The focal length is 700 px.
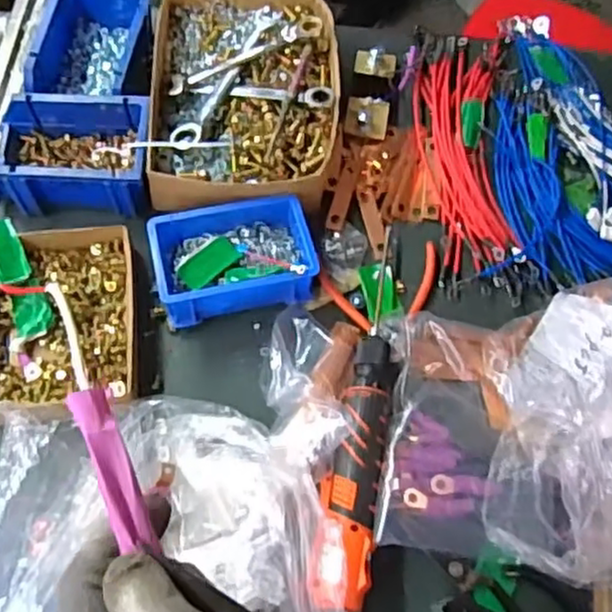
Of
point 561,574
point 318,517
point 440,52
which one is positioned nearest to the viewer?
point 561,574

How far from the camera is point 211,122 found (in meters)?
0.74

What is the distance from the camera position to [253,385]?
651mm

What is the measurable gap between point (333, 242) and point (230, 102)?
191 millimetres

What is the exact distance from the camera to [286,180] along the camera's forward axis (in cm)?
70.1

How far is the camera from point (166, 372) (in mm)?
663

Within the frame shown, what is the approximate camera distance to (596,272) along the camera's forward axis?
2.350 feet

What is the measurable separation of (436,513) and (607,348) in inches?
8.42

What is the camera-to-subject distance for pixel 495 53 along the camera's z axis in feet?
2.73

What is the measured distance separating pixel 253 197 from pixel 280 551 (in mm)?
339

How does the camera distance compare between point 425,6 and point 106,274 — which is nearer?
point 106,274

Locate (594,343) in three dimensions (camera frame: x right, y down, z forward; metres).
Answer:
(0.263, 0.034, 0.633)

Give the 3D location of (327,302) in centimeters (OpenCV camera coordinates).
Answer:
(2.2, -0.3, 69.3)

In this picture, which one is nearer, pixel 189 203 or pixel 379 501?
pixel 379 501

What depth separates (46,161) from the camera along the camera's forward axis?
2.453 feet

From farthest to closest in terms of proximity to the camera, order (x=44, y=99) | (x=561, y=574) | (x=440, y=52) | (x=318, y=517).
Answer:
(x=440, y=52) > (x=44, y=99) > (x=318, y=517) > (x=561, y=574)

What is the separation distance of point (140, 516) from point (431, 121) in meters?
0.63

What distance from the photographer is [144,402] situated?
60.5cm

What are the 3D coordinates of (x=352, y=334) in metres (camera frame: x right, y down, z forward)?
(0.045, 0.028, 0.666)

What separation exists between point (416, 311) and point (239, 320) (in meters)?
0.17

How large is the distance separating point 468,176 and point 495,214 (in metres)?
0.05

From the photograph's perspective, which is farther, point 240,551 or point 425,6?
point 425,6

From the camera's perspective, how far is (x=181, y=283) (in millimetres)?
670
